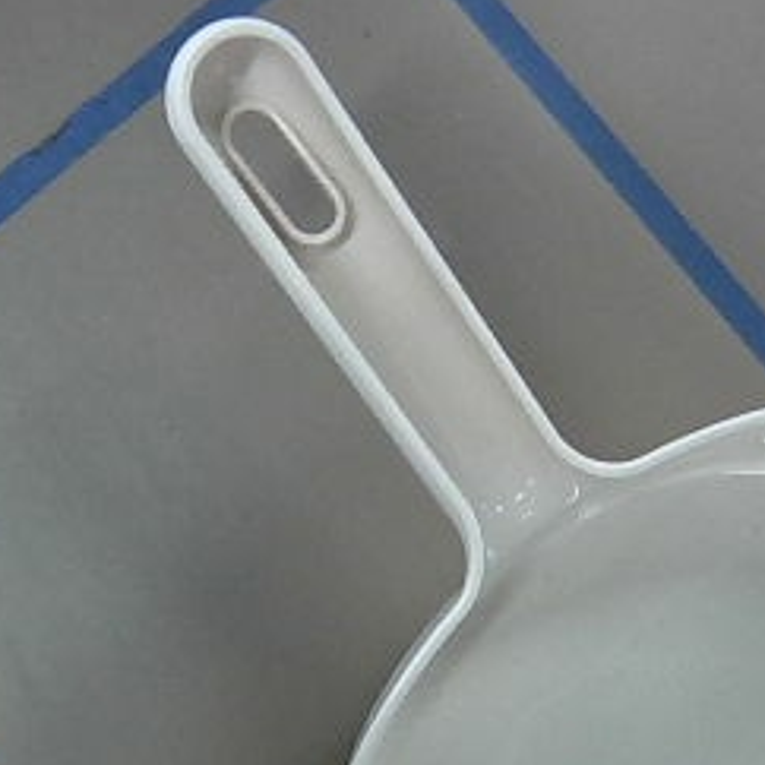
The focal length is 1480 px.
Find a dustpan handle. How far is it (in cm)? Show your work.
Pixel: (425, 399)
Edges: (199, 32), (530, 529)
Size in the image = √((530 - 199)² + (529 - 32)²) = 597 px
Physical size ≈ 13.5 cm
Distance from the camera = focal length × physical size / size in the image = 1480 × 13.5 / 597 = 33.5 cm
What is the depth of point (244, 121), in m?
0.364
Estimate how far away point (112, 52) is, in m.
0.388
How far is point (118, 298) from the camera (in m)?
0.387
